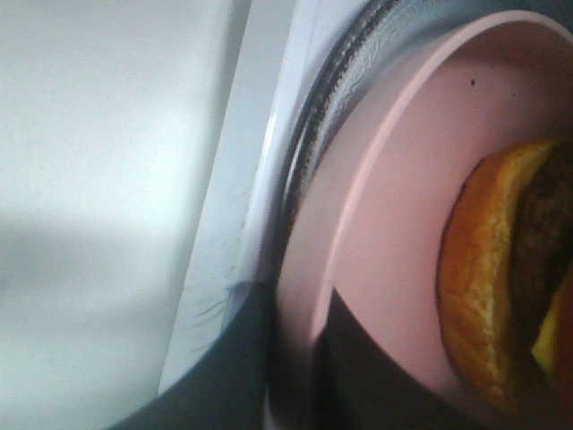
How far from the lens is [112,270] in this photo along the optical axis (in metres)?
0.146

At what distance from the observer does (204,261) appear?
0.423 ft

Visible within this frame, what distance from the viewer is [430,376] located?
0.551 feet

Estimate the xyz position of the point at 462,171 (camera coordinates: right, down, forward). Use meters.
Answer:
(0.065, -0.010, 0.167)

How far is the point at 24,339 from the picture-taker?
132mm

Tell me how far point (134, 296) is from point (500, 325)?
0.124 metres

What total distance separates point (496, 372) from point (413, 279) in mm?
43

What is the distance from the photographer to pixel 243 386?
7.1 cm

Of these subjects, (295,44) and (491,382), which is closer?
(295,44)

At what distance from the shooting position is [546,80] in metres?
0.164

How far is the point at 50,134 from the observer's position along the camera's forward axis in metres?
0.131

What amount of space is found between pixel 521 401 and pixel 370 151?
134 mm

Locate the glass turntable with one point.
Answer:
(331,90)

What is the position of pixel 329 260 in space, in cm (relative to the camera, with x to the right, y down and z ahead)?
(0.8, 1.3, 8.9)

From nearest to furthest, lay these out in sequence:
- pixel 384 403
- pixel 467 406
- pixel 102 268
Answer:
pixel 384 403
pixel 102 268
pixel 467 406

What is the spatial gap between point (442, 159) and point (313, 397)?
100 mm

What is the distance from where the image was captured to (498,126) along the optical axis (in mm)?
169

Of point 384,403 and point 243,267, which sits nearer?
point 384,403
